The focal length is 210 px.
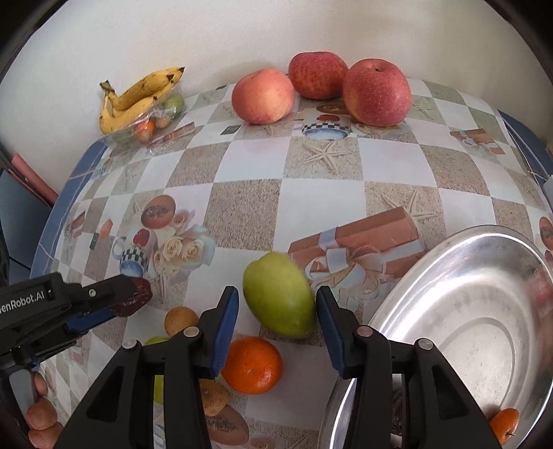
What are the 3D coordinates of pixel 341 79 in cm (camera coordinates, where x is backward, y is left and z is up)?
(-19.4, -8.0, 19.0)

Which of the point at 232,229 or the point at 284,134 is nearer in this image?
the point at 232,229

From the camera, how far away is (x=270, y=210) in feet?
0.54

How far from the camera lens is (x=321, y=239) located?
0.15m

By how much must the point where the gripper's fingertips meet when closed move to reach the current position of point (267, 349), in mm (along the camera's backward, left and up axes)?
(23, 5, -25)

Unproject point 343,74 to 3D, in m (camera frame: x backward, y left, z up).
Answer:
(-0.191, -0.082, 0.197)

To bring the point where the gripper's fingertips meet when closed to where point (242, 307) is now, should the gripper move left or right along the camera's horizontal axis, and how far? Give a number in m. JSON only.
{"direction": "left", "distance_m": 0.024}

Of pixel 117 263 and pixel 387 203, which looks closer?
pixel 387 203

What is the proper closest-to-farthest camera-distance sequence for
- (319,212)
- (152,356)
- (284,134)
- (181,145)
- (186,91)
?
1. (152,356)
2. (319,212)
3. (284,134)
4. (181,145)
5. (186,91)

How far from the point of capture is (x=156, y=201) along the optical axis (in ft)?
0.68

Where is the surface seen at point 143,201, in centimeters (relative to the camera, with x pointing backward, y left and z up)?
(-21.4, 15.7, 4.3)

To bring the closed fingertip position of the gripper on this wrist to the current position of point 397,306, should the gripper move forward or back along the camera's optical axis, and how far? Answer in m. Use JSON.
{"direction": "back", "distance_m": 0.039}

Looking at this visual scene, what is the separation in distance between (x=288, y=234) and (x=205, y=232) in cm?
7.0

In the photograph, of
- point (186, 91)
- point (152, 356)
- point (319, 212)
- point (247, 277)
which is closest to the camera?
point (152, 356)

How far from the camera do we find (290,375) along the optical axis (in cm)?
11.4

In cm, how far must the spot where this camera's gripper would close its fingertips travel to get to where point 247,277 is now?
2.3

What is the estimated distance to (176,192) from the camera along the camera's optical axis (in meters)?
0.20

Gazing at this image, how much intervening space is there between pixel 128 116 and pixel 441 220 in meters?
0.43

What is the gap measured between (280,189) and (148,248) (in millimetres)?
141

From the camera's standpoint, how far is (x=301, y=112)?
225 millimetres

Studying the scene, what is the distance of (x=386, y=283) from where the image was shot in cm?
12.4

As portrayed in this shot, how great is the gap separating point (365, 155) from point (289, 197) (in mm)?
80

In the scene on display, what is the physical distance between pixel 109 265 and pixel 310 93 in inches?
12.63

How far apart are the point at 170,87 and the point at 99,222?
244mm

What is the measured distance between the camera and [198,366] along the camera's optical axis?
0.07 metres

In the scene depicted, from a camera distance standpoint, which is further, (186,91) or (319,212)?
(186,91)

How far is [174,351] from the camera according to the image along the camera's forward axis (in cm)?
6.6
